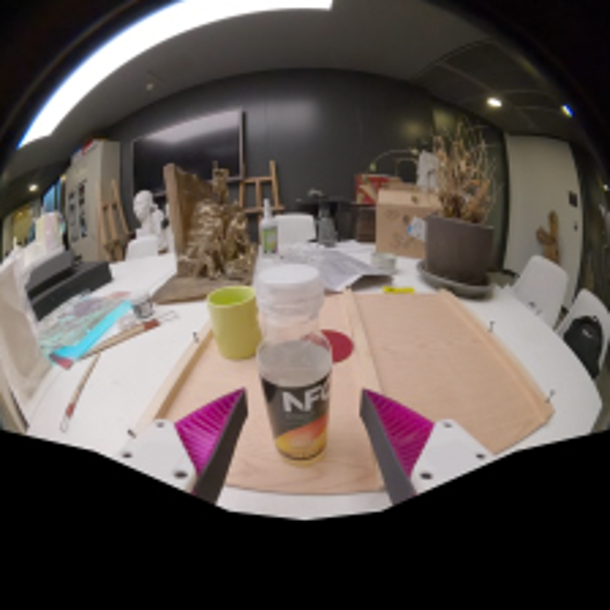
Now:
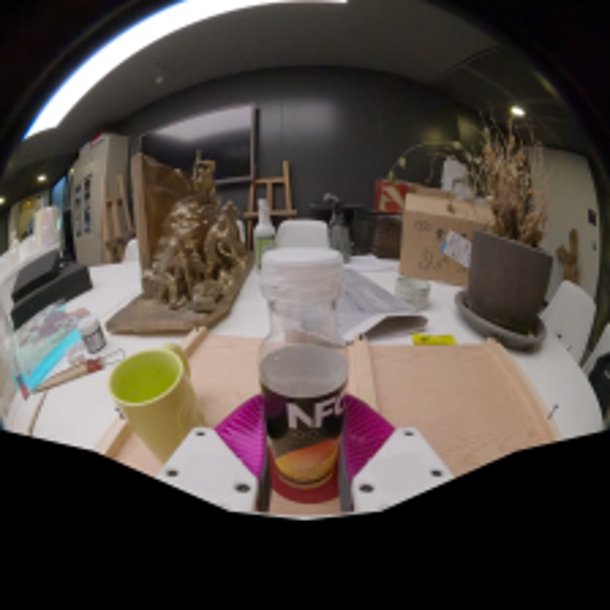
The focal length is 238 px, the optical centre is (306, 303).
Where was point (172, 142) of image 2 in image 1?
[163, 147]
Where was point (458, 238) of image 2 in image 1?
[421, 222]
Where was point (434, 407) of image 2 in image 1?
[397, 321]
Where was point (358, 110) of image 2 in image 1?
[338, 110]
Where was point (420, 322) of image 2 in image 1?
[388, 280]
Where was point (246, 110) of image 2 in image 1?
[233, 113]
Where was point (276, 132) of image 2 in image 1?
[261, 132]
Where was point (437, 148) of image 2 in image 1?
[414, 141]
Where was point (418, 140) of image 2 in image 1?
[396, 135]
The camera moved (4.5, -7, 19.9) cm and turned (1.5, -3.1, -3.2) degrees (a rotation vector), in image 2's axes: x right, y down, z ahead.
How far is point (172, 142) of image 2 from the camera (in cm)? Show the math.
Same point in image 1: (163, 147)
Lens distortion: too large to triangulate
Depth by eye ≈ 188.0 cm
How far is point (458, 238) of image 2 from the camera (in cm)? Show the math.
Same point in image 1: (421, 222)
Lens distortion: too large to triangulate
Depth by eye ≈ 60.1 cm
